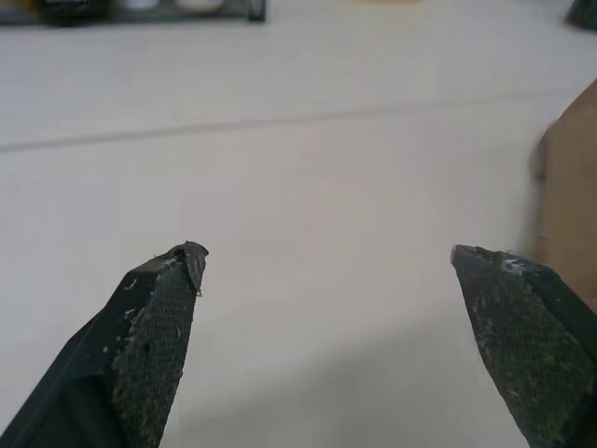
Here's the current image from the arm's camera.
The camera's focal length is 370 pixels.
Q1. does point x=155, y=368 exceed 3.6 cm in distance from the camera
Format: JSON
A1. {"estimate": true}

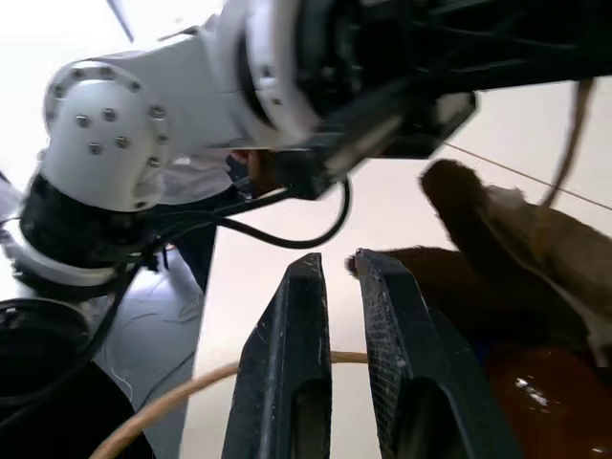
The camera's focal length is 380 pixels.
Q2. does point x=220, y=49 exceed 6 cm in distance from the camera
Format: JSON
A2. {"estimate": true}

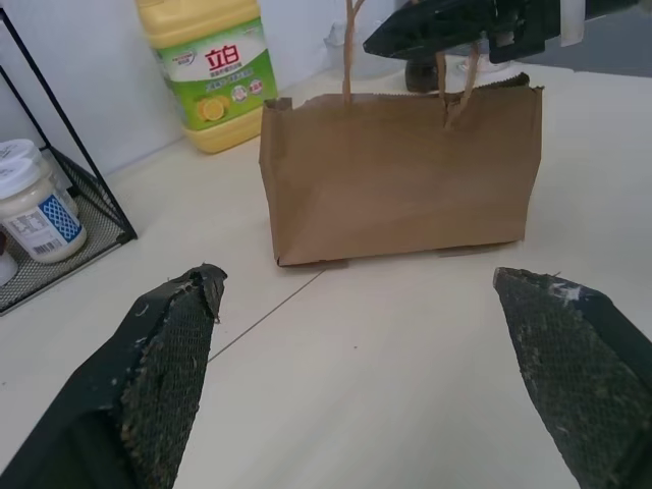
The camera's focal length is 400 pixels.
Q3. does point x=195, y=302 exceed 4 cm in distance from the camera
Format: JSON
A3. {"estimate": true}

